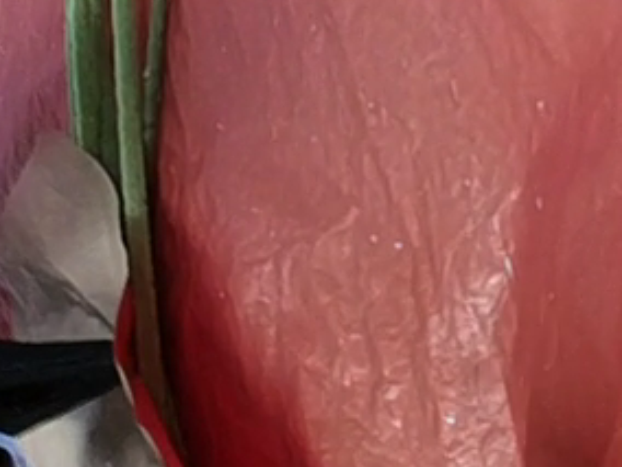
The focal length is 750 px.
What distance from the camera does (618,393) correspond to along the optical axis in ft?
0.333

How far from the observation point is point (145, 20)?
213 millimetres

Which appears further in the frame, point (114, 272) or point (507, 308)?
point (114, 272)

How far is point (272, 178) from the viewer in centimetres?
17.1

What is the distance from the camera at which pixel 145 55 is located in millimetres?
214

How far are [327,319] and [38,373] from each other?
11.2cm

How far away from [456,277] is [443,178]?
1.7 cm

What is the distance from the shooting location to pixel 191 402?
22.2 centimetres

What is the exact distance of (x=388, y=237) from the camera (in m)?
0.140

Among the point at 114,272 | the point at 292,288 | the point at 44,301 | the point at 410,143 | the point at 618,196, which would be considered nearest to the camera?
the point at 618,196

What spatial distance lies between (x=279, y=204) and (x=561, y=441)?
0.278 feet

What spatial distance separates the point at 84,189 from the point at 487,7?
149mm

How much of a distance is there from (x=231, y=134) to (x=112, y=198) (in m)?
0.057

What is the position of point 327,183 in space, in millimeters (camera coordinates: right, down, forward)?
(3, -10, 154)

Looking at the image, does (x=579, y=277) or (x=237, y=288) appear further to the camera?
(x=237, y=288)

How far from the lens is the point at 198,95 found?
197mm

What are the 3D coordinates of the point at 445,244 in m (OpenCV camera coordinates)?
(0.023, 0.002, 0.128)

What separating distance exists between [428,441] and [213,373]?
0.278 ft

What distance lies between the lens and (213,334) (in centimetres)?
20.4

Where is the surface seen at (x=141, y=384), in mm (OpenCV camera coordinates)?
(-50, 43, 212)

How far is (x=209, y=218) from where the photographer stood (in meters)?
0.198

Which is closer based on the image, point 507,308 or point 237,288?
point 507,308

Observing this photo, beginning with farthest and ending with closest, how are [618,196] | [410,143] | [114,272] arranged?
[114,272] → [410,143] → [618,196]
